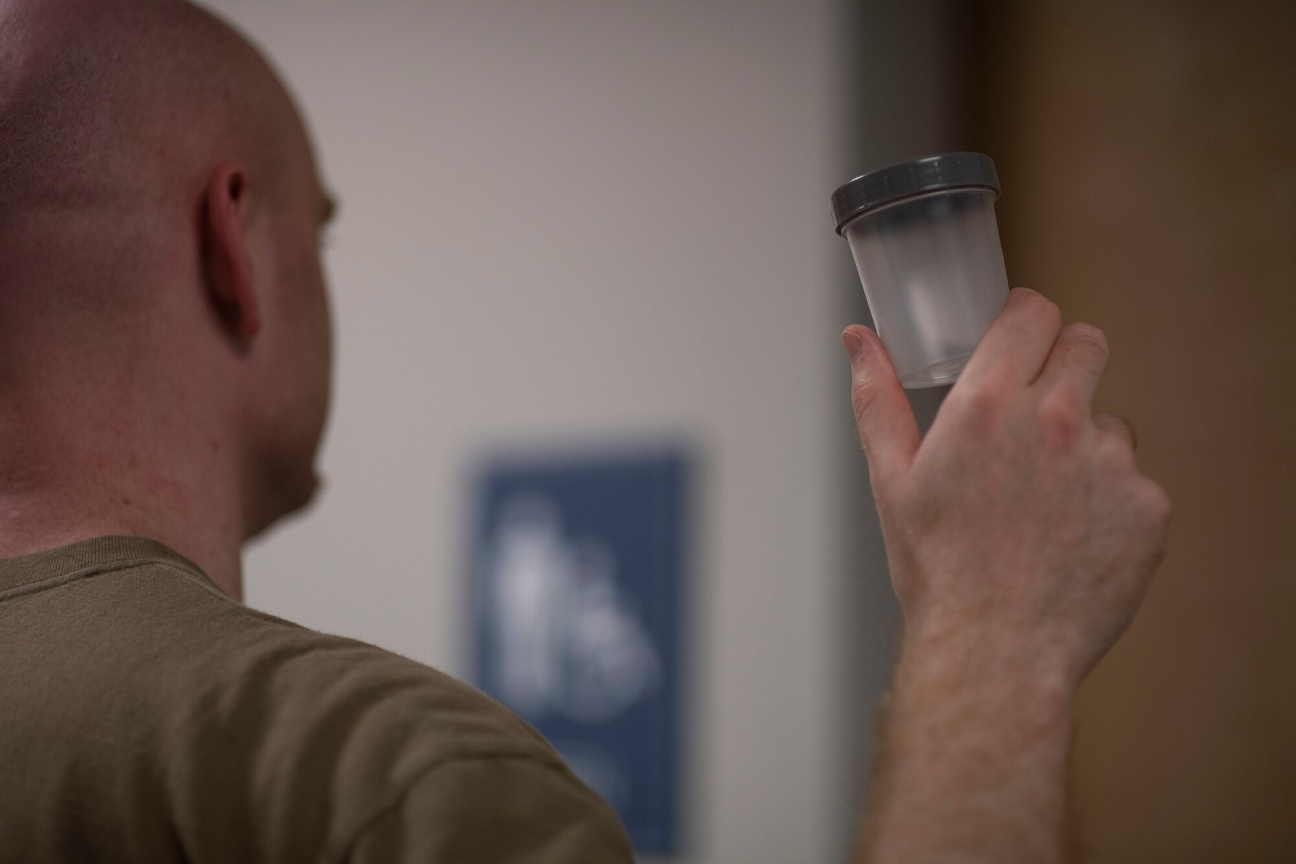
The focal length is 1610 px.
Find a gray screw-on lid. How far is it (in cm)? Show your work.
Position in the image: (911, 182)
Edge pixels: (832, 203), (993, 163)
Size in pixels = √((993 − 832)² + (203 − 163)²) = 166 px
Physical size ≈ 5.7 cm
Depth = focal length × physical size ÷ size in pixels = 1610 × 5.7 ÷ 166 = 55.3 cm
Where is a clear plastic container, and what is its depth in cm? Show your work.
Position in the image: (926, 260)
Edge pixels: (919, 161), (937, 384)
Size in pixels = √((937 − 919)² + (384 − 161)²) = 224 px
Physical size ≈ 7.8 cm
Depth = focal length × physical size ÷ size in pixels = 1610 × 7.8 ÷ 224 = 56.1 cm
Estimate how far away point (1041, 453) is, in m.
0.52
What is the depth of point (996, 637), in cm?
51.7
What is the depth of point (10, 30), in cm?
65.7
